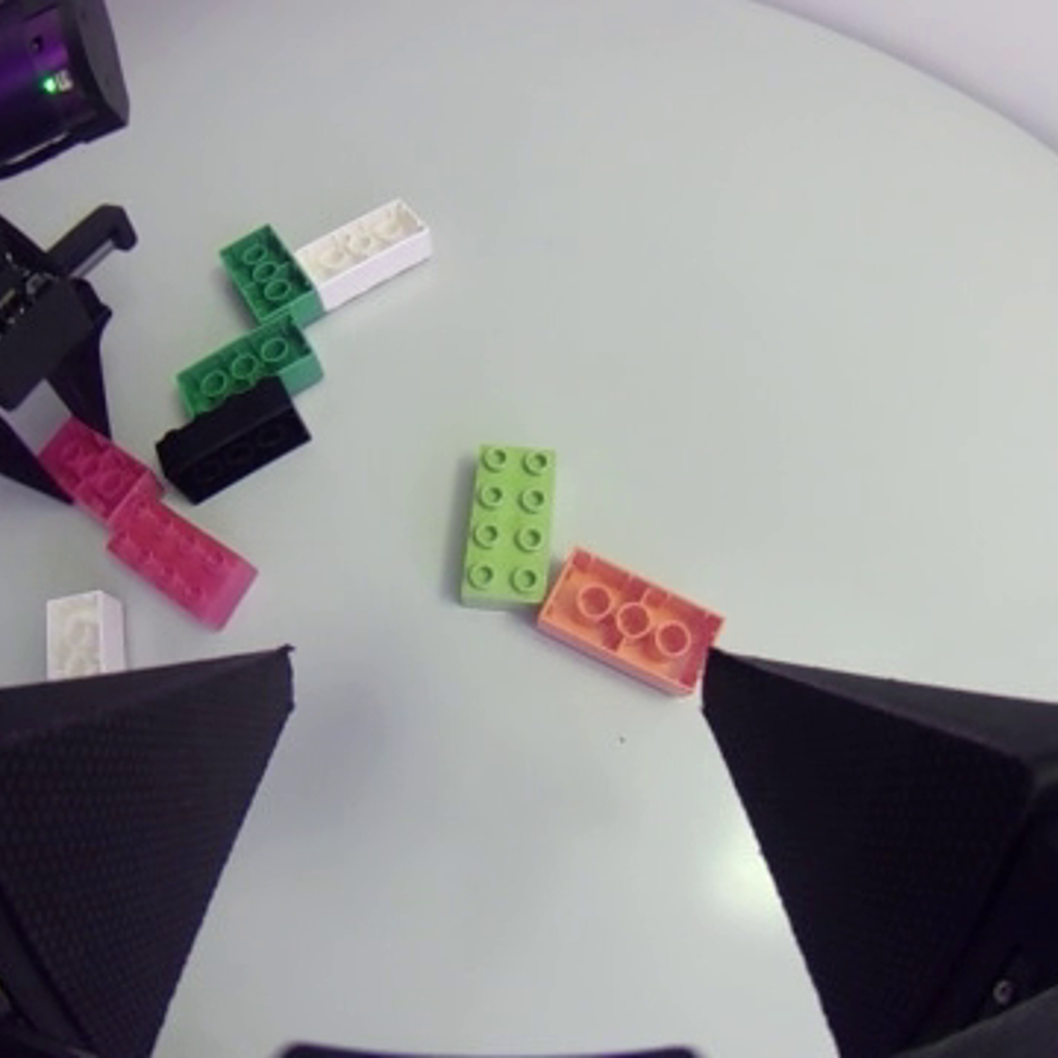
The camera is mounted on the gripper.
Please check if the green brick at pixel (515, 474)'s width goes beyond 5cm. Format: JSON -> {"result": false}
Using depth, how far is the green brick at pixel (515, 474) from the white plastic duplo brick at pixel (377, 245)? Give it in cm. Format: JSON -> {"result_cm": 15.0}
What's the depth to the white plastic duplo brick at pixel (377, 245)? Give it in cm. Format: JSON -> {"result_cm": 32.1}
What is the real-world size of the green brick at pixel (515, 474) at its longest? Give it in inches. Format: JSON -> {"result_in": 2.4}
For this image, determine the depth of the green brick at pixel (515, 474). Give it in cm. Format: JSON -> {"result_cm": 26.2}
